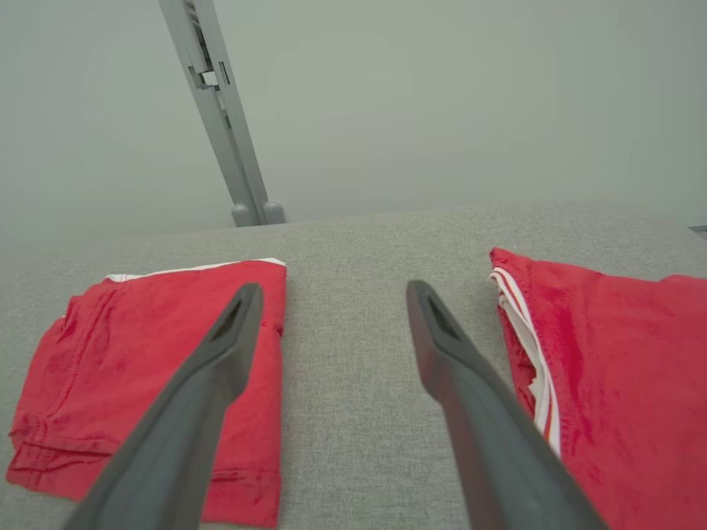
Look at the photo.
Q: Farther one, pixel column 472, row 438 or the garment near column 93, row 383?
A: the garment near column 93, row 383
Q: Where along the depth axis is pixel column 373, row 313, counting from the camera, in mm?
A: 295 millimetres
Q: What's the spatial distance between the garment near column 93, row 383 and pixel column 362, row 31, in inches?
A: 22.4 inches
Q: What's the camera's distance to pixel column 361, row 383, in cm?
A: 24.8 centimetres
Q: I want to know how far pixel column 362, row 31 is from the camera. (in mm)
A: 547 millimetres
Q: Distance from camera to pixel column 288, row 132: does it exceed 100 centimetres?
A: no
